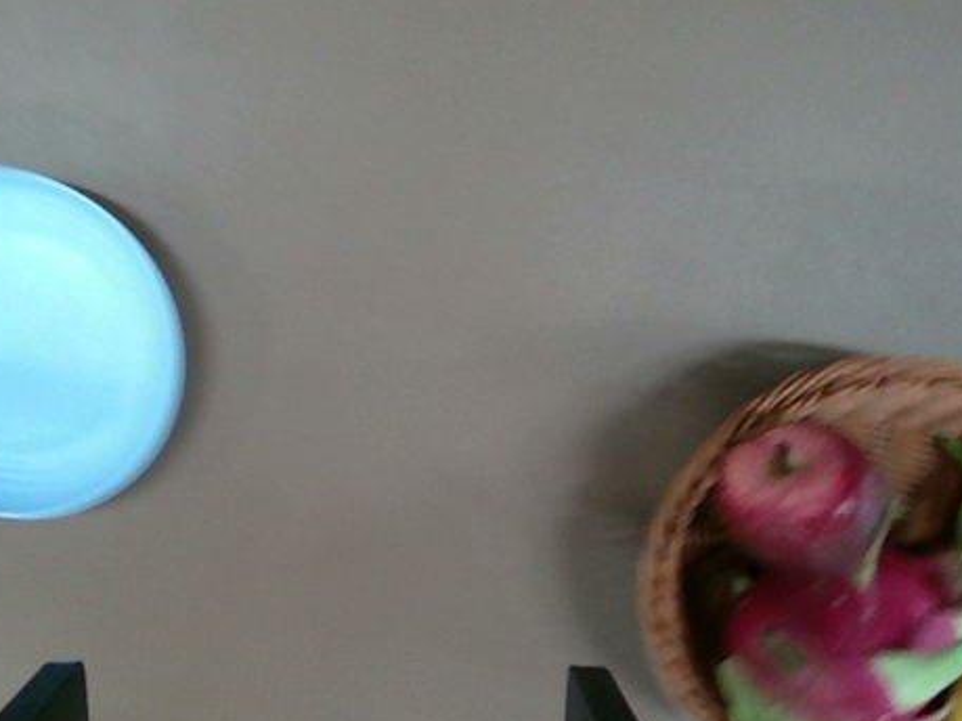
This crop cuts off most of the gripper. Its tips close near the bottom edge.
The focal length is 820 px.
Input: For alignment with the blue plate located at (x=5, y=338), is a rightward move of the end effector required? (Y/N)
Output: N
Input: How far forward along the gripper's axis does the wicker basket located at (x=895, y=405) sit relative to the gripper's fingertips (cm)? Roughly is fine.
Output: 29 cm
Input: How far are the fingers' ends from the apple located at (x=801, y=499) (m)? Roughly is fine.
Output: 0.28 m
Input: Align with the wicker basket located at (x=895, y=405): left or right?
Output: right
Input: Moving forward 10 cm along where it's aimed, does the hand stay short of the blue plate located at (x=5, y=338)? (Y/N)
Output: Y
